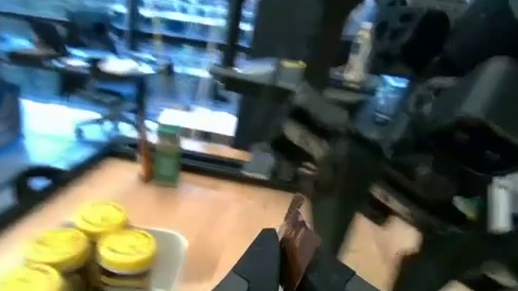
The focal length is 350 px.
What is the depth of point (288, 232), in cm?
9.5
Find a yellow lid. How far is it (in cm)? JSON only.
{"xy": [126, 246], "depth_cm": 29.0}
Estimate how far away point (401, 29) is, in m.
0.241
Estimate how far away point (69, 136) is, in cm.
306.4
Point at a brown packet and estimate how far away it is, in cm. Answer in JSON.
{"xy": [298, 239], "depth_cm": 8.7}
